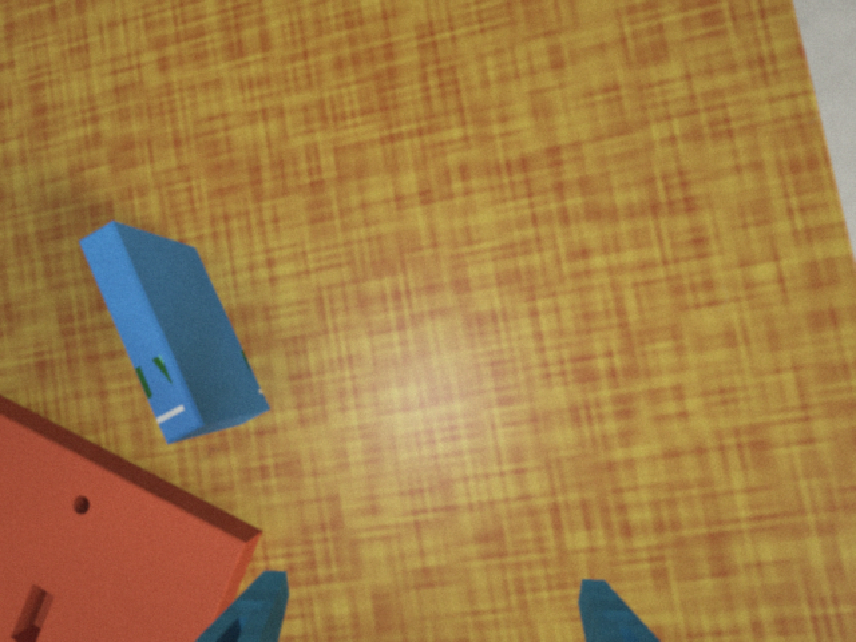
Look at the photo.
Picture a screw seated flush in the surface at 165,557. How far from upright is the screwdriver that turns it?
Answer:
0 degrees
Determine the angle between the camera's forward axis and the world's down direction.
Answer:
9 degrees
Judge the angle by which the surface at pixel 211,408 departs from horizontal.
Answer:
90 degrees
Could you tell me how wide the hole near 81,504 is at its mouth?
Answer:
0.6 cm
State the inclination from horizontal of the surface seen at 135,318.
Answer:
0 degrees
